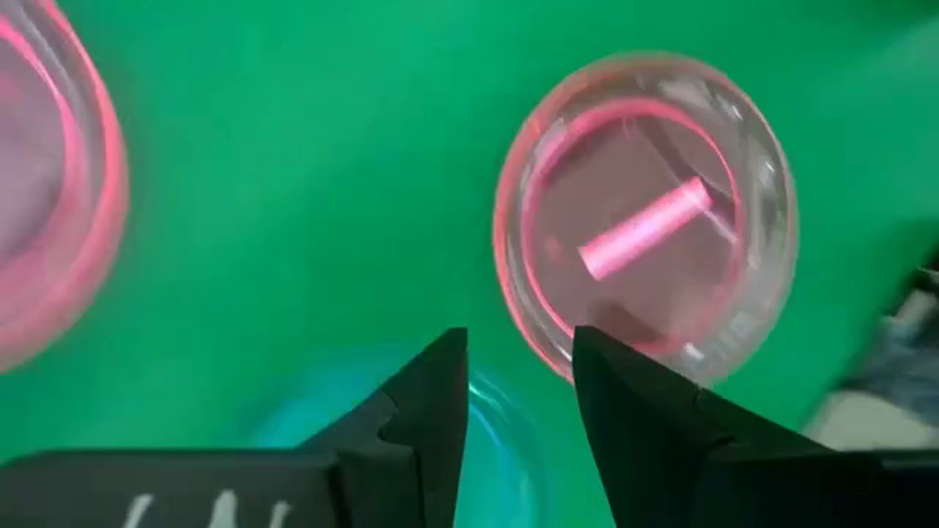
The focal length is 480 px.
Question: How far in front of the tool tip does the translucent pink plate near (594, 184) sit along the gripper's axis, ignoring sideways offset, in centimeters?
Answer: 13.1 cm

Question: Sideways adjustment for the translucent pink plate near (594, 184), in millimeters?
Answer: right 47 mm

